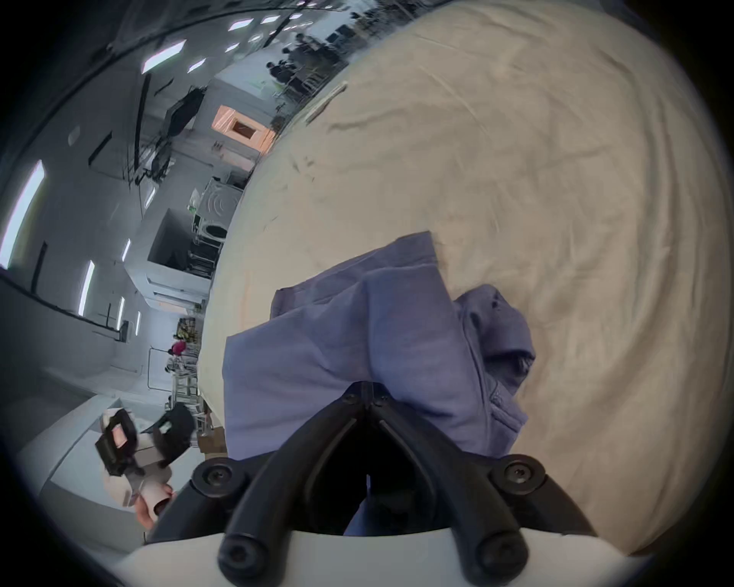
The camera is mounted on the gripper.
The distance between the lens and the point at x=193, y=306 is 528.9cm.
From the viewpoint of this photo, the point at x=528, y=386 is 6.7cm away.
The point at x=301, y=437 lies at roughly 6.4cm from the camera.
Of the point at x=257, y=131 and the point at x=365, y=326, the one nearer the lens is the point at x=365, y=326.
